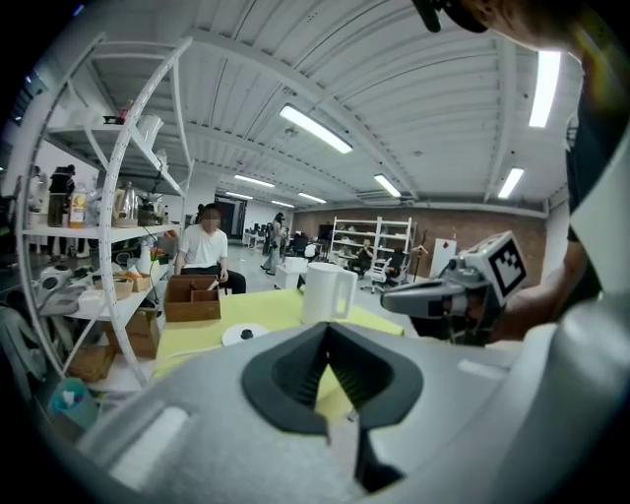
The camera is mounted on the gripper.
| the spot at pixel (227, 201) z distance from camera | 5.0 m |
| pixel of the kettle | (325, 291) |
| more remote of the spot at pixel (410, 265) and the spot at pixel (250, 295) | the spot at pixel (410, 265) |
